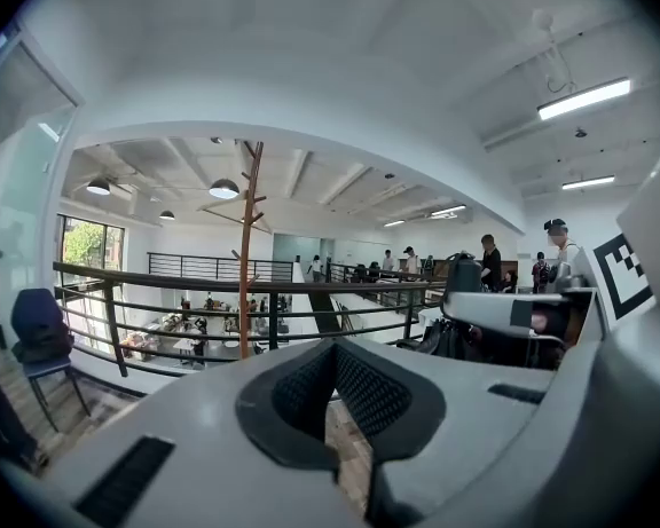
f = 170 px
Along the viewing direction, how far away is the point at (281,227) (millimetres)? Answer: around 6811 mm
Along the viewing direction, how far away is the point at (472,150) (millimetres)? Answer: around 2112 mm
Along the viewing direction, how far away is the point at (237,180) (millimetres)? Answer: around 4950 mm
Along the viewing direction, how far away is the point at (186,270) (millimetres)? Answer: around 5901 mm
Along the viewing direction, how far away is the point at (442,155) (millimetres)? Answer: around 1777 mm
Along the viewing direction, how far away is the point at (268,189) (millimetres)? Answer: around 5890 mm
